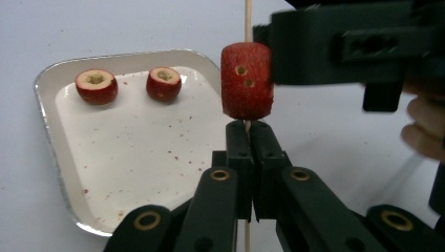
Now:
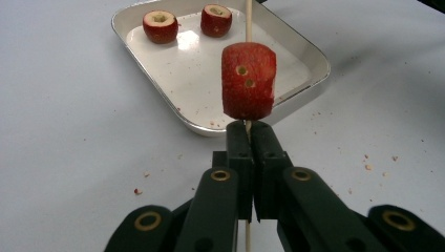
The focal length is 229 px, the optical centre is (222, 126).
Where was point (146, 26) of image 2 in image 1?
[76, 87]
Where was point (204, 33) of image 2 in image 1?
[148, 95]
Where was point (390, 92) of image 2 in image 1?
[343, 179]
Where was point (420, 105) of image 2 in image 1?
[373, 197]
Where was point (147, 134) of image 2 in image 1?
[32, 225]
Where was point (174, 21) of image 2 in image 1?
[111, 84]
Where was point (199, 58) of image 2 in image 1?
[135, 125]
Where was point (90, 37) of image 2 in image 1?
[15, 89]
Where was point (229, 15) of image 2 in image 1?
[177, 80]
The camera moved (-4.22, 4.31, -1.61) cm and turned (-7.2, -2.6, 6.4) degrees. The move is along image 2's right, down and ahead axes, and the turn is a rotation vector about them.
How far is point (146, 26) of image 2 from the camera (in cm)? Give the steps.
In image 1: (76, 87)
Lens distortion: small
Without the rotation = (76, 87) rotated by (7.2, 2.6, -6.4) degrees = (82, 74)
Disparity in x = 82 - 146 = -64 px
Pixels from centre = 82 - 222 = -140 px
Depth = (focal length * move right - pixels from centre * move ahead) / disparity = (229 * (-4.22) - (-140) * (-1.61)) / (-64) = (-966.38 - 225.4) / (-64) = -1191.78 / (-64) = 18.6 cm
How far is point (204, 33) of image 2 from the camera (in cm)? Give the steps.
In image 1: (148, 95)
Lens distortion: small
Without the rotation = (148, 95) rotated by (7.2, 2.6, -6.4) degrees = (153, 74)
Disparity in x = 153 - 204 = -51 px
Pixels from centre = 153 - 222 = -69 px
Depth = (focal length * move right - pixels from centre * move ahead) / disparity = (229 * (-4.22) - (-69) * (-1.61)) / (-51) = (-966.38 - 111.09) / (-51) = -1077.47 / (-51) = 21.1 cm
